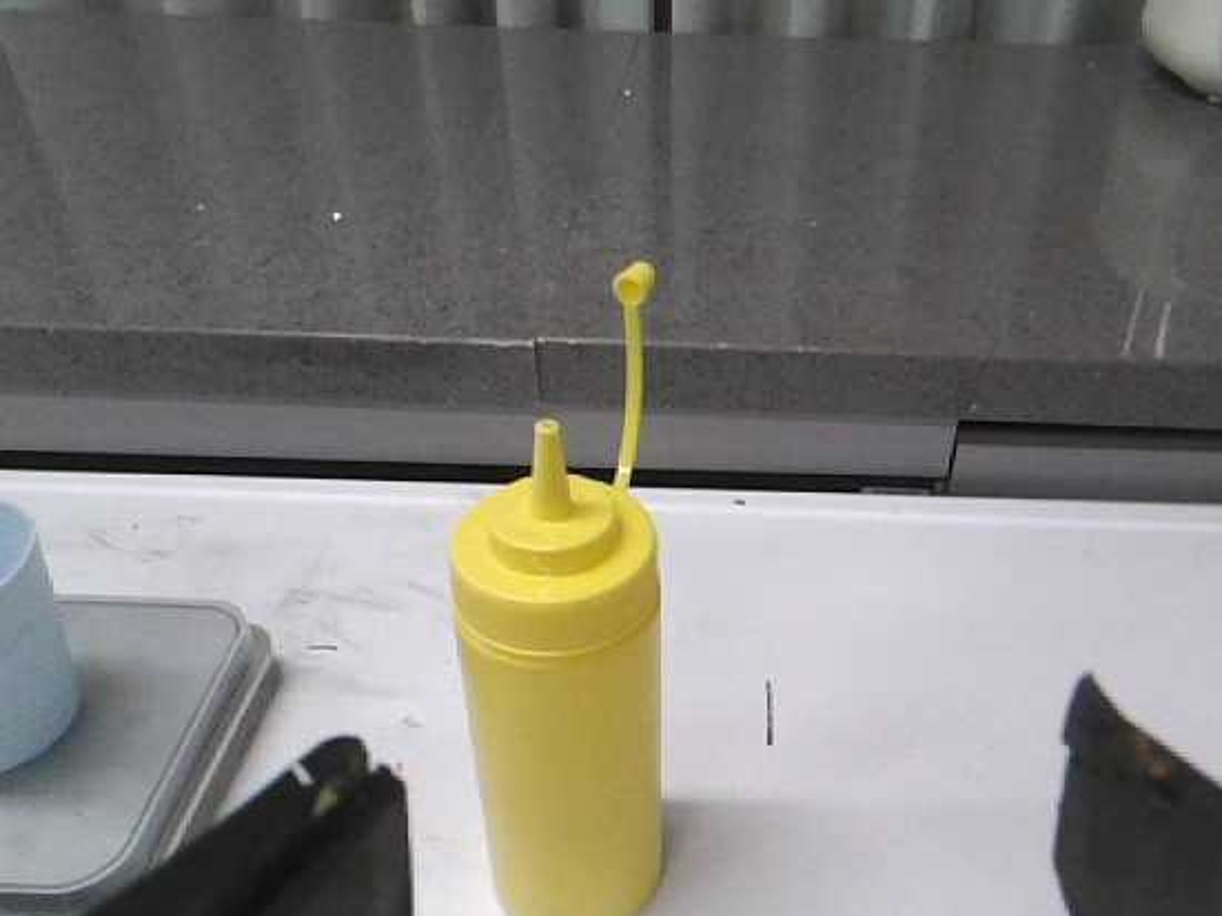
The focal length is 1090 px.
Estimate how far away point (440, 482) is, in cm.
61.3
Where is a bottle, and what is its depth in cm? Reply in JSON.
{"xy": [555, 555], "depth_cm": 29.9}
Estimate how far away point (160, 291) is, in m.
0.583
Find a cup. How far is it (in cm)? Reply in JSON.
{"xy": [36, 664], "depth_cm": 38.6}
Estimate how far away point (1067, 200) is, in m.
0.715
